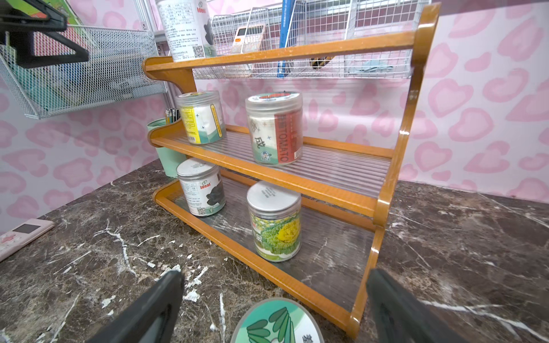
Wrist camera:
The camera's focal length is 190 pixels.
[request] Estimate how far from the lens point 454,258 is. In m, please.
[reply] 0.311 m
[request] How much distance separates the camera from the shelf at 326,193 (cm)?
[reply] 21.6 cm
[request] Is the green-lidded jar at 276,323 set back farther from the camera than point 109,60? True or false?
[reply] false
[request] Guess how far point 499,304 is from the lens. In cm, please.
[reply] 25.3 cm
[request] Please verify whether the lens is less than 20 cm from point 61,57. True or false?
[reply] false
